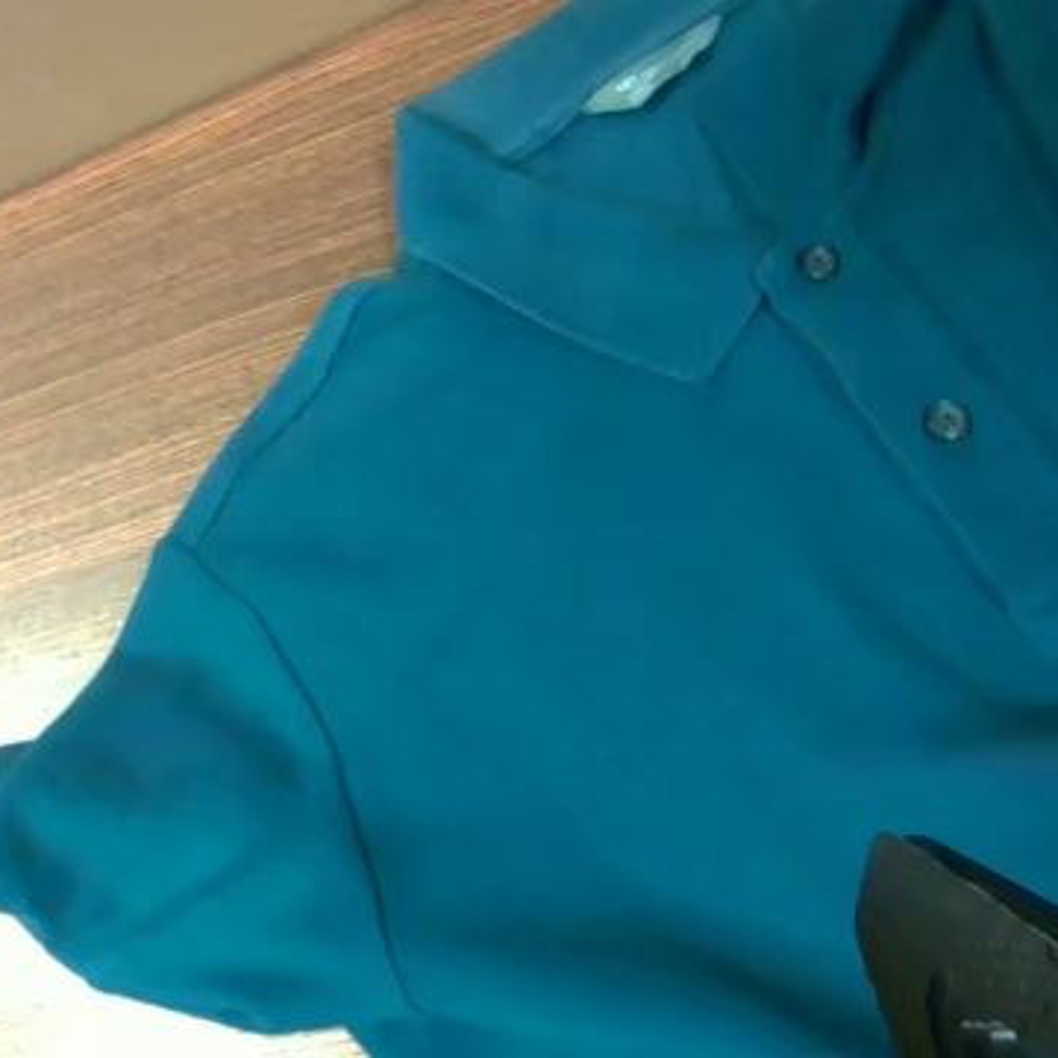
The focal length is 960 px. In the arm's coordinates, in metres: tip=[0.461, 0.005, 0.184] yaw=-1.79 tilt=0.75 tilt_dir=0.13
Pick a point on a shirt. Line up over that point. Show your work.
Shirt: pixel (774, 518)
Where the gripper would land: (628, 817)
Gap right in the image ≈ 0.047 m
Gap up in the image ≈ 0.085 m
Image right, in the arm's axes = (cos(yaw), sin(yaw)) = (cos(-1.79), sin(-1.79)) = (-0.217, -0.976)
Image up, in the arm's axes = (-sin(yaw), cos(yaw)) = (0.976, -0.217)
Move = gap right × image right + gap up × image up = 0.047 × (-0.217, -0.976) + 0.085 × (0.976, -0.217) = (0.073, -0.064) m
Target = tip + move = (0.461, 0.005) + (0.073, -0.064) = (0.534, -0.059) m
Distance to move = √(0.073² + (-0.064)²) = 0.097 m
Lined up before the move (within 0.02 m)? 0.097 ≥ 0.02, so no
